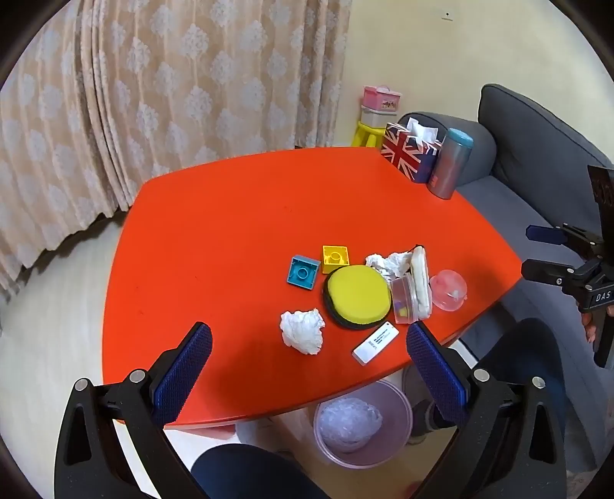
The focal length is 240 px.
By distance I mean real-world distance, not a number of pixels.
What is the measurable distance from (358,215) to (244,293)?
0.761 ft

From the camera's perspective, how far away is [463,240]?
37.6 centimetres

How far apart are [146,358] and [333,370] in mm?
209

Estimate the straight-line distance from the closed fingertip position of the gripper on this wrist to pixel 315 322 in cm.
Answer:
10.3

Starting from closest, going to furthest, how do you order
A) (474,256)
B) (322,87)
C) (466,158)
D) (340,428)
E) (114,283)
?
(114,283) → (474,256) → (466,158) → (340,428) → (322,87)

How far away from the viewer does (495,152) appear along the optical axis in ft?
2.322

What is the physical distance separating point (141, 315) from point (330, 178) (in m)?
0.421

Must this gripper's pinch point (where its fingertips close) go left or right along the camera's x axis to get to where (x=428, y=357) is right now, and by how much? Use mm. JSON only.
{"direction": "right", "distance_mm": 51}

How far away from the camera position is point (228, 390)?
19.7cm

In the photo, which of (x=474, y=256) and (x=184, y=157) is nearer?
(x=474, y=256)

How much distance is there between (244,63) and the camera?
2.585 ft

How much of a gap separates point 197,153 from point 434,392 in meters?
1.271

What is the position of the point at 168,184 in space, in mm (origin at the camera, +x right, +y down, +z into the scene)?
(-312, -168, 434)

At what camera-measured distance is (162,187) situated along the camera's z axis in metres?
0.425

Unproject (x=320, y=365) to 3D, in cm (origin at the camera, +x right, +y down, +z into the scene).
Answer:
(1.1, 10.8, 22.4)

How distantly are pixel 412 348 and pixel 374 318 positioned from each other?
13.3 centimetres

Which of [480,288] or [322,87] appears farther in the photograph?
[322,87]

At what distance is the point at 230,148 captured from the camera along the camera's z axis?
1.124 m

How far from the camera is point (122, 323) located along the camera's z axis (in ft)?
0.734

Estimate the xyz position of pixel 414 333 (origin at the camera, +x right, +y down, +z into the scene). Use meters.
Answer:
(0.050, 0.035, 0.102)

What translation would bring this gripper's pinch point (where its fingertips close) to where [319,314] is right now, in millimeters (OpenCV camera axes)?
(11, 23, 115)

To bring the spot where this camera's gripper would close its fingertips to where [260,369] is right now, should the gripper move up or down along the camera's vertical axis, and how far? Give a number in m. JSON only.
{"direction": "down", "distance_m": 0.075}

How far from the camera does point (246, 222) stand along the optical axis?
360 millimetres

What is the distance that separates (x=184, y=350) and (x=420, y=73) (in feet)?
6.046

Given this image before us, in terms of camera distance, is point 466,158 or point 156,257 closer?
point 156,257

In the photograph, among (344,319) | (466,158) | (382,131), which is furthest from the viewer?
(382,131)

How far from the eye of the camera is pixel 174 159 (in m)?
0.983
